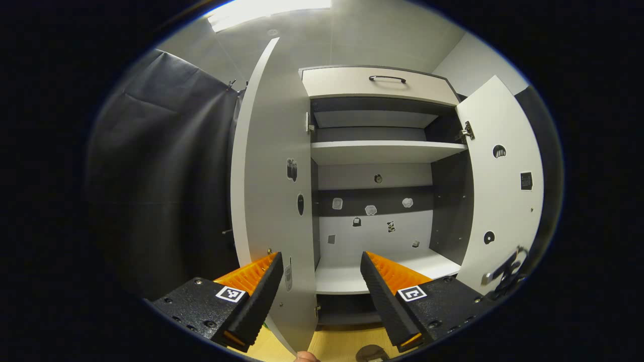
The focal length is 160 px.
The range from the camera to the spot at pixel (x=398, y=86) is 41 centimeters.
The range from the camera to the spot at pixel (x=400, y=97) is 41 centimeters.
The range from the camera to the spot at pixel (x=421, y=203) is 60 centimeters.
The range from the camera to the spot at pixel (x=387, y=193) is 62 centimeters.
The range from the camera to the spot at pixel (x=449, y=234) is 47 centimeters.
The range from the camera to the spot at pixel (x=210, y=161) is 60 centimeters.
